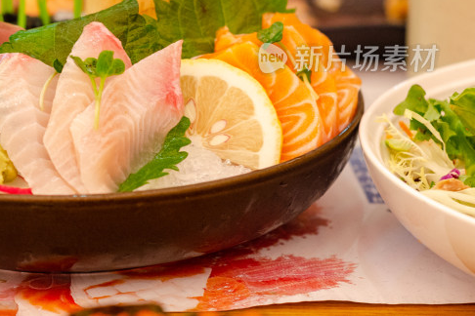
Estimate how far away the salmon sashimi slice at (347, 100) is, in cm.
96.8
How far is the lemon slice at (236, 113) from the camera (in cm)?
93.9
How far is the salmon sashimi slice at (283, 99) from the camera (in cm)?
94.6
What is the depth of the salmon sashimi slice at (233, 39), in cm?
97.0
